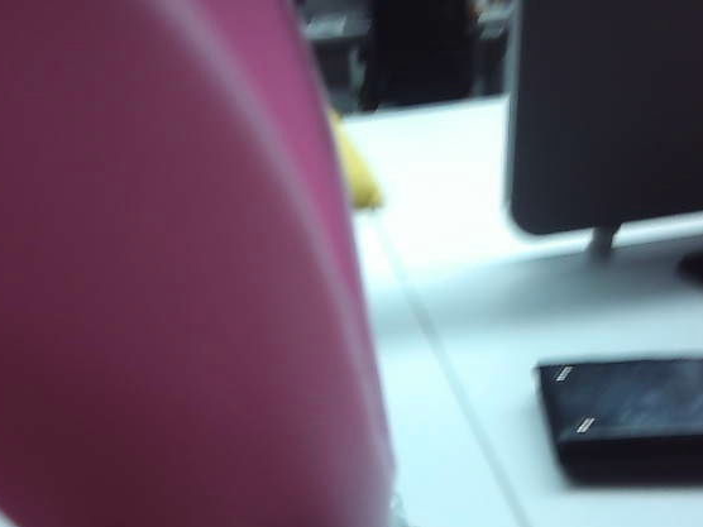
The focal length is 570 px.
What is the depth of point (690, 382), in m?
0.345
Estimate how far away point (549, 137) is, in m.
0.509
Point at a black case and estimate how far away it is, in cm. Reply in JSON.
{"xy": [632, 417], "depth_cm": 32.5}
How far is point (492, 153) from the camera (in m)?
0.953
